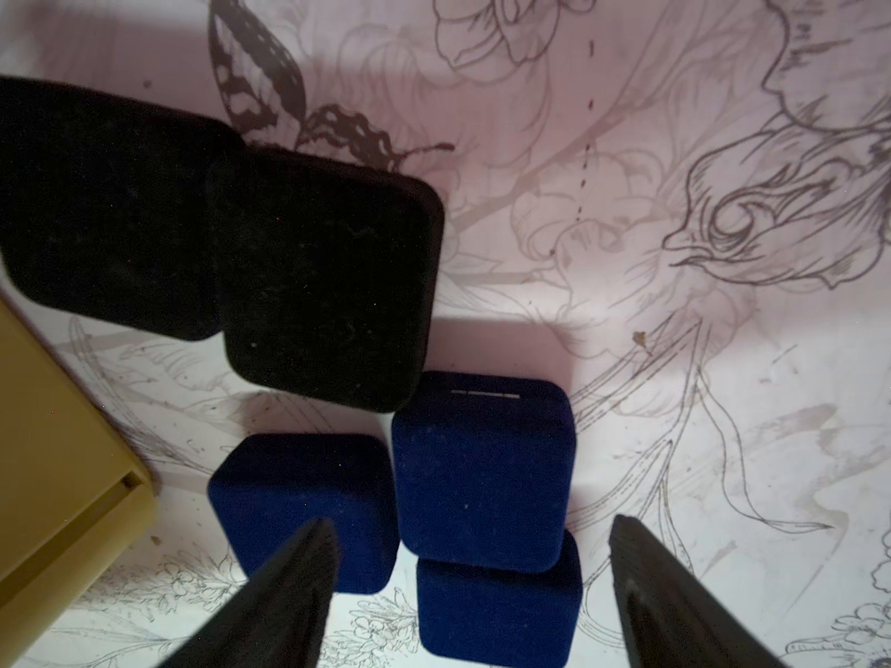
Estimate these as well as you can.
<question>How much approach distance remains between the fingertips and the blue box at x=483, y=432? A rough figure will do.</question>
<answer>2cm ahead.</answer>
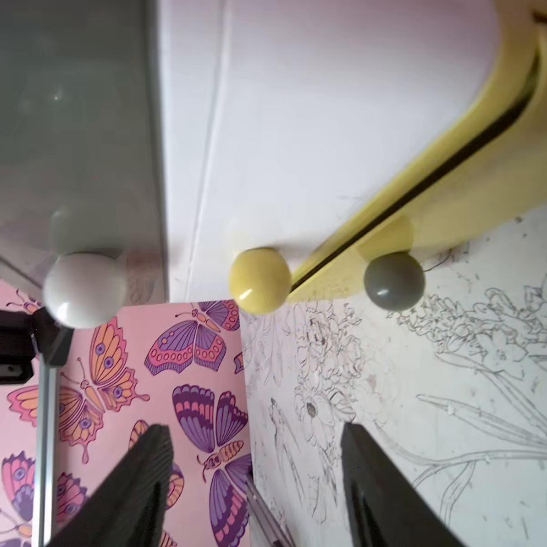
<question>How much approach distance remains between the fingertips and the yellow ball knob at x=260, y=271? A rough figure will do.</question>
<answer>6cm ahead.</answer>
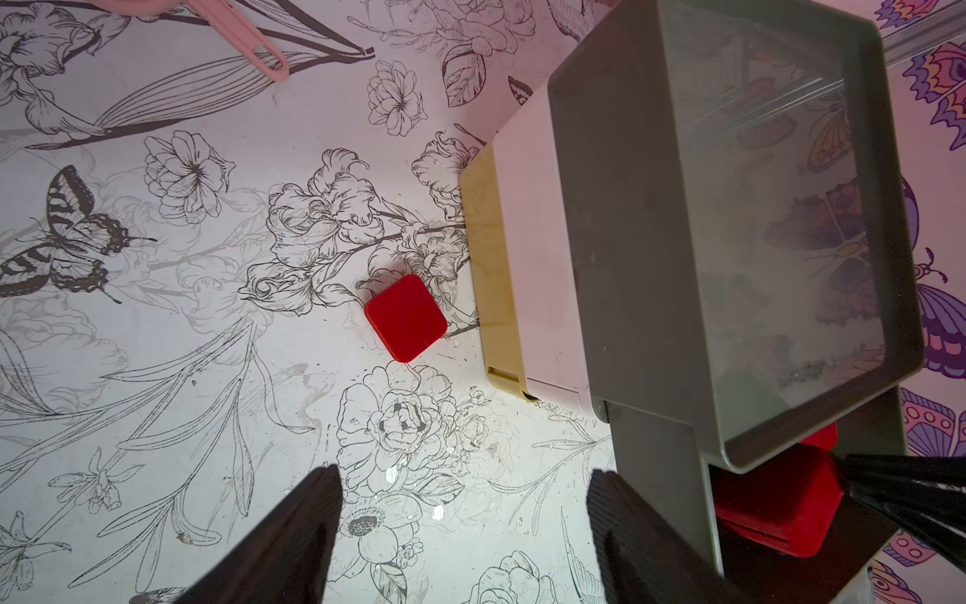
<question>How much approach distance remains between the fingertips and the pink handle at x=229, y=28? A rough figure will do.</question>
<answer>26cm ahead.</answer>
